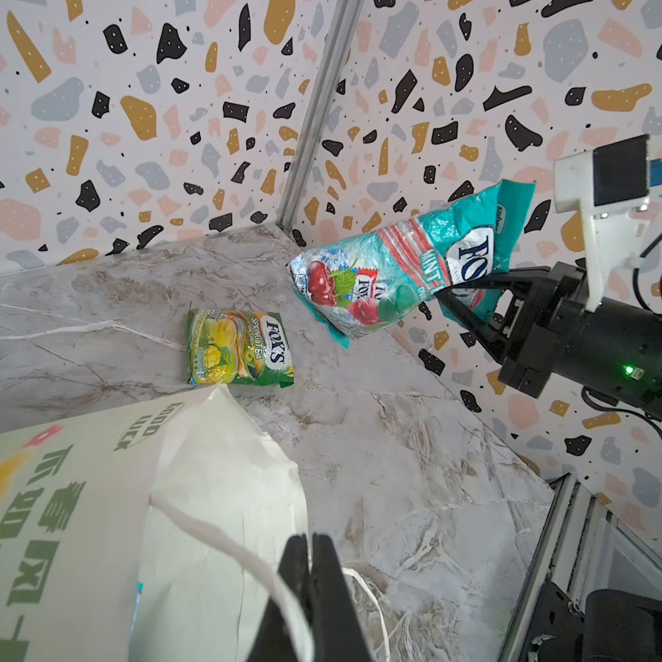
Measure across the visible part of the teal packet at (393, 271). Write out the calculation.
Actual span ≈ 16.5 cm
Edge pixels: (308, 302), (523, 225)
Span in the image = sqrt((523 - 308)^2 + (302 - 225)^2) = 228 px
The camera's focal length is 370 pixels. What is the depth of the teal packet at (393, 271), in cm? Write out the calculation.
Distance from the camera = focal length * actual span / span in the image = 370 * 16.5 / 228 = 26.8 cm
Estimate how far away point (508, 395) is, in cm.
67.4
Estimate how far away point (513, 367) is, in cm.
25.3
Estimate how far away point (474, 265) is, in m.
0.277
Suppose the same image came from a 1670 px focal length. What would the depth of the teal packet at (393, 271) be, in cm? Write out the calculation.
Distance from the camera = focal length * actual span / span in the image = 1670 * 16.5 / 228 = 120.9 cm
